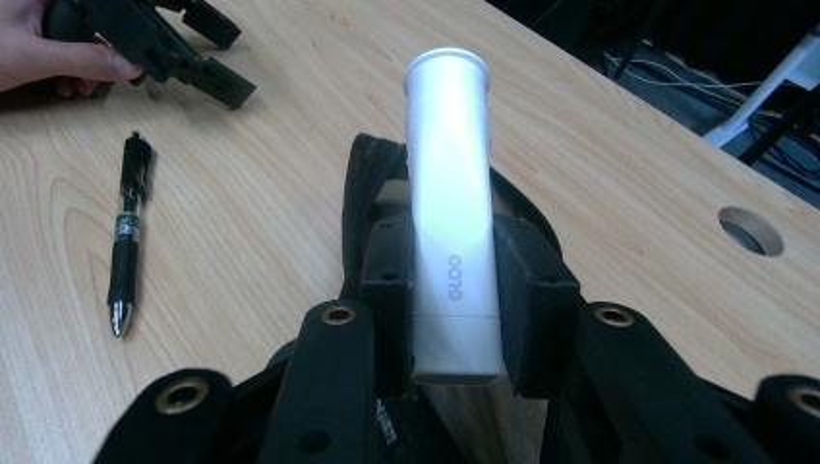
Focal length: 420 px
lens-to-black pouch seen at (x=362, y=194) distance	0.19 meters
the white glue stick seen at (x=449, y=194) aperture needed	0.02 meters
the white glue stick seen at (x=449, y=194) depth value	0.11 meters
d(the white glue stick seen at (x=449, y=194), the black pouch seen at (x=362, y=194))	0.09 meters
